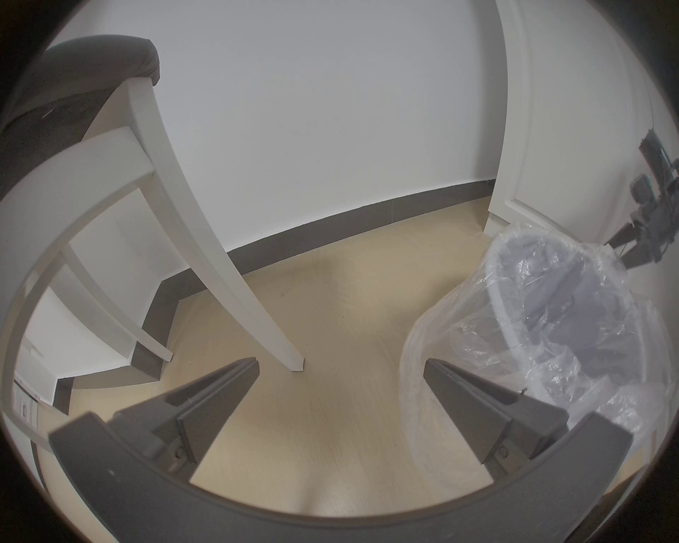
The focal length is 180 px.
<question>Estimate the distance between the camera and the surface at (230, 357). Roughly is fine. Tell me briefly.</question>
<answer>35 centimetres.</answer>
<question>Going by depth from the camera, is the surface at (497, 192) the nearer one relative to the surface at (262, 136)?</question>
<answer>nope</answer>
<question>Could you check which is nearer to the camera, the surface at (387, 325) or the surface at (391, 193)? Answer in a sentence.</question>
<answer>That would be the surface at (387, 325).</answer>
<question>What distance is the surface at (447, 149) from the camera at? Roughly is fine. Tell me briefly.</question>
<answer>Depth: 52 centimetres.</answer>
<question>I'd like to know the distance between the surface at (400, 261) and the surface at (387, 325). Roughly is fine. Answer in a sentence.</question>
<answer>They're about 20 centimetres apart.</answer>
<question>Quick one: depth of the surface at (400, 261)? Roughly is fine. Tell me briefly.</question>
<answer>49 centimetres or so.</answer>
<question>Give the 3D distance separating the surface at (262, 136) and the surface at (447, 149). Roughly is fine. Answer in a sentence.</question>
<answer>That's roughly 60 centimetres.</answer>
